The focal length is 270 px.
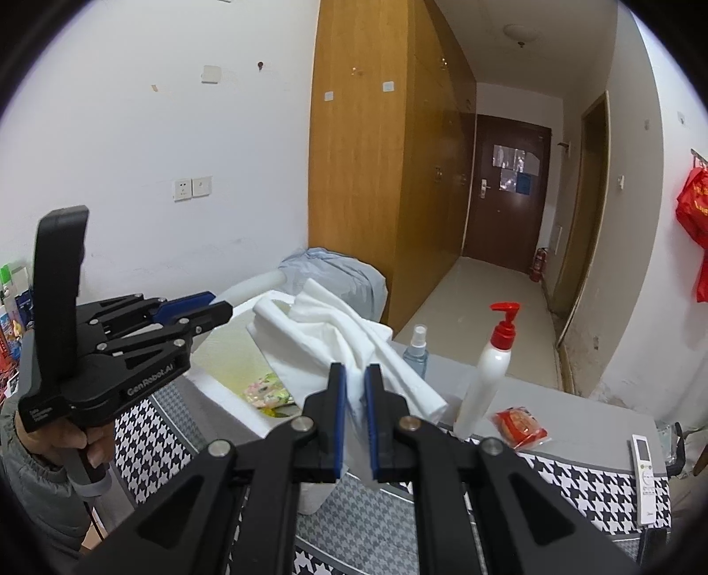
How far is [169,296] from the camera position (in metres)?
0.921

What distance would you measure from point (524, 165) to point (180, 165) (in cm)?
346.0

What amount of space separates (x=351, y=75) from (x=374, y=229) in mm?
869

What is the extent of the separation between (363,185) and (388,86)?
1.786 feet

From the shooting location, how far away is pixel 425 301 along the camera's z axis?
223.7 cm

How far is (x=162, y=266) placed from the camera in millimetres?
860

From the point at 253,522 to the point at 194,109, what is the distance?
1209 millimetres

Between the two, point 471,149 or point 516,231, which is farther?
point 516,231

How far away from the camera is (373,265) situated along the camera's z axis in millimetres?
1445

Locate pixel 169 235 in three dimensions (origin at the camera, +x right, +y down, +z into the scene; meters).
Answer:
(-0.714, -0.251, 0.851)

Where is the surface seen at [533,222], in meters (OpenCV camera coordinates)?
(2.243, -0.986, 2.757)

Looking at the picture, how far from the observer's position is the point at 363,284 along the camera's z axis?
130.2 cm

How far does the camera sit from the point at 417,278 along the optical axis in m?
1.837

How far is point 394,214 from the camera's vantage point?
127.0cm

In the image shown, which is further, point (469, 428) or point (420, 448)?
point (469, 428)

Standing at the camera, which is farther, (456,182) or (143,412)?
(456,182)

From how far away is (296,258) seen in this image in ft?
4.946

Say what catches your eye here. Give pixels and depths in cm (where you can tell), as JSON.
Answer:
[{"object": "small spray bottle", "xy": [416, 358], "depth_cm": 34.4}, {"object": "box", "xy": [230, 389]}, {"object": "white remote", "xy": [644, 473]}, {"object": "houndstooth cloth", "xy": [588, 492]}, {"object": "red snack packet", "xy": [522, 427], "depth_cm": 29.1}, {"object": "white cloth", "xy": [328, 336], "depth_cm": 12.7}]
